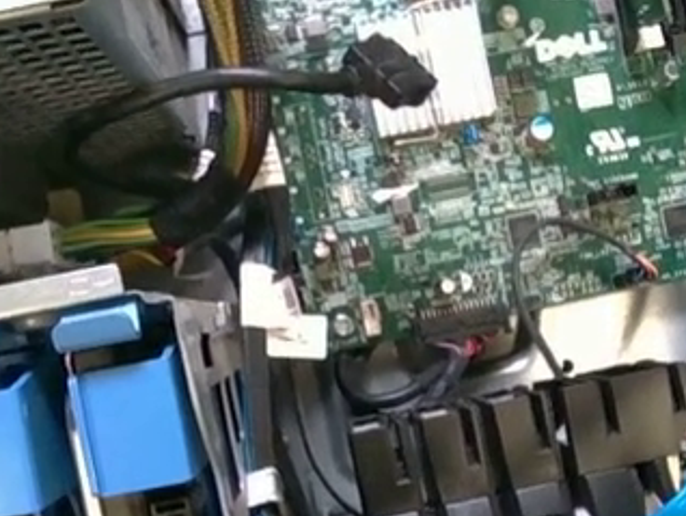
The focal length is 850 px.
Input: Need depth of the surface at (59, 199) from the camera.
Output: Roughly 308 mm
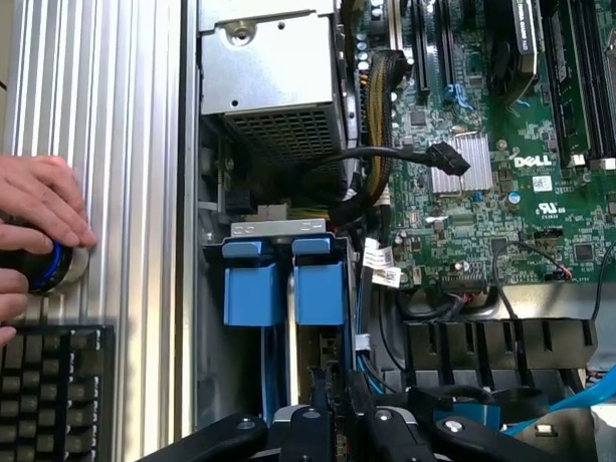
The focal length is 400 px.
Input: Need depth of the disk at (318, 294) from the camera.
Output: Roughly 177 mm
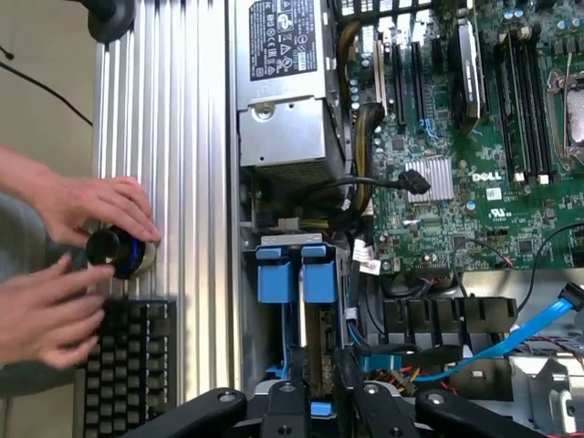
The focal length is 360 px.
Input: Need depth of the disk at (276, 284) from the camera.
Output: Roughly 256 mm
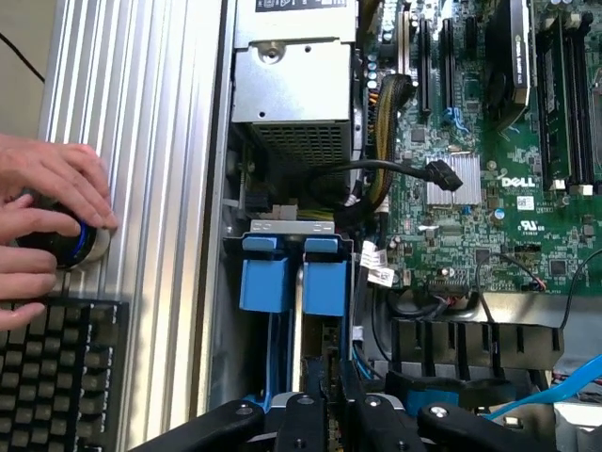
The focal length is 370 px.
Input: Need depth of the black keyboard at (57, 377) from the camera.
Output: Roughly 331 mm
